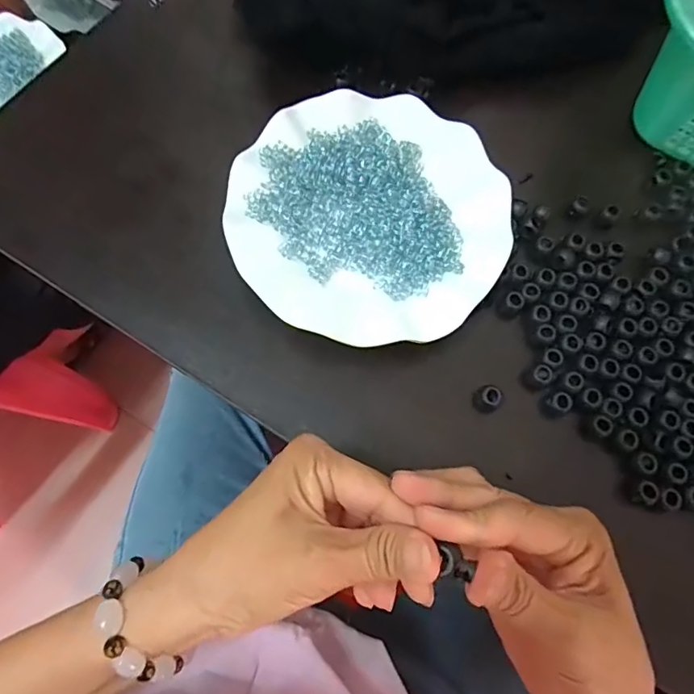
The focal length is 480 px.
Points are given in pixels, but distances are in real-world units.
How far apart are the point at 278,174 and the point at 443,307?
0.472 feet

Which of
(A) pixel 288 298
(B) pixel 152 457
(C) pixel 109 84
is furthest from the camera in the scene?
(B) pixel 152 457

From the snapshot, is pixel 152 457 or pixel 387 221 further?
pixel 152 457

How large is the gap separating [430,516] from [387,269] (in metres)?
0.17

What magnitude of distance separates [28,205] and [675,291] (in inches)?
18.01

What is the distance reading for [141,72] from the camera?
380mm

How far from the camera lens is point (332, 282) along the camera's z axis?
322 mm

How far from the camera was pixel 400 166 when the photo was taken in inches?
13.21

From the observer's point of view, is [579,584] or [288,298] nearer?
[579,584]

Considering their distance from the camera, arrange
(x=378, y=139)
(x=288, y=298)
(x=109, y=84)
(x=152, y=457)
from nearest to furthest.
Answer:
(x=288, y=298) → (x=378, y=139) → (x=109, y=84) → (x=152, y=457)

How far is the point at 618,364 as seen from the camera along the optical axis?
30.9 centimetres

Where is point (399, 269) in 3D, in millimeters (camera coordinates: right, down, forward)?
(35, -52, 321)

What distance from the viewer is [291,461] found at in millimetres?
219

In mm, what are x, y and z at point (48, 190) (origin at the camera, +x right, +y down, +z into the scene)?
(-220, -115, 358)

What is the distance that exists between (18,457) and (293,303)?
978mm

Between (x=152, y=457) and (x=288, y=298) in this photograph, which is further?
(x=152, y=457)

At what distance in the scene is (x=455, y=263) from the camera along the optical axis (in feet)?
1.05

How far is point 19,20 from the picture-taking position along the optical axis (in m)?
0.63

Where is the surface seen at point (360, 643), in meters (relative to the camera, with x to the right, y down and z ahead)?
(0.010, 0.216, 0.352)

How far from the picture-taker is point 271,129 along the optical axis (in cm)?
33.7

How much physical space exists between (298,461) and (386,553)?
54 mm

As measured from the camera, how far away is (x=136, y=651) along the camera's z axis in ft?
0.67

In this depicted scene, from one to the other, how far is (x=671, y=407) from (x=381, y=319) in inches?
7.43
